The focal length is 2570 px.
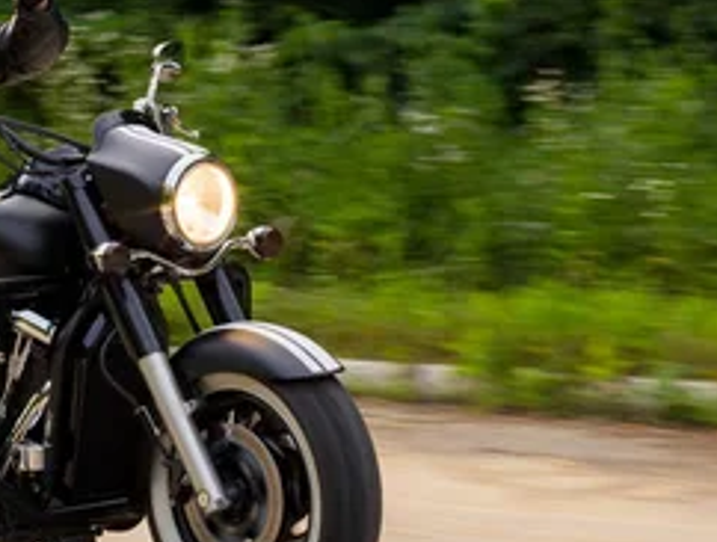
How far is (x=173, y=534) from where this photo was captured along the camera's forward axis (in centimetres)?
640

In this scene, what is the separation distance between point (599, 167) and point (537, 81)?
8.77 ft

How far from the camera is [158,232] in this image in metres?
6.22

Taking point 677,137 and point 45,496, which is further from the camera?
point 677,137

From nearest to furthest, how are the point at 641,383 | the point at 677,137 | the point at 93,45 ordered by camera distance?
the point at 641,383 < the point at 677,137 < the point at 93,45

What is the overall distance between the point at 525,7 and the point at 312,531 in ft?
28.6

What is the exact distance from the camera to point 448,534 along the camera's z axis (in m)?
7.66

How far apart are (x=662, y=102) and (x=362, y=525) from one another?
6131 mm

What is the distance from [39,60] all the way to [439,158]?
4965 mm

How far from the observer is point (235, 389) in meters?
6.18

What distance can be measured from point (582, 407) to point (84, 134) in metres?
4.42

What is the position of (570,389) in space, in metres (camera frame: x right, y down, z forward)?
(0.81, 0.46, 9.91)

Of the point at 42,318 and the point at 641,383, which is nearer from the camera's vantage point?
the point at 42,318

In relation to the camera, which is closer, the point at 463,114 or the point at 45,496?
the point at 45,496

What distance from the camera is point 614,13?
13.8 m

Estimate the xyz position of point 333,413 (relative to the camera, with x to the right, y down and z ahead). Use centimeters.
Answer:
(-6, 33, 601)

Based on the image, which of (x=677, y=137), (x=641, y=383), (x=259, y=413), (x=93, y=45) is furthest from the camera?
(x=93, y=45)

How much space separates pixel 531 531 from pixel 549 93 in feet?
17.0

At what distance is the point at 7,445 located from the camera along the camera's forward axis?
21.6 ft

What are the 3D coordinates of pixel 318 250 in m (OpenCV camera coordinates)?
(-0.19, -0.10, 12.17)

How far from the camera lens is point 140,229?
624 centimetres

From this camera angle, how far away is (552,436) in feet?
30.9

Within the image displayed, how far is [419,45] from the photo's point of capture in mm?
14278
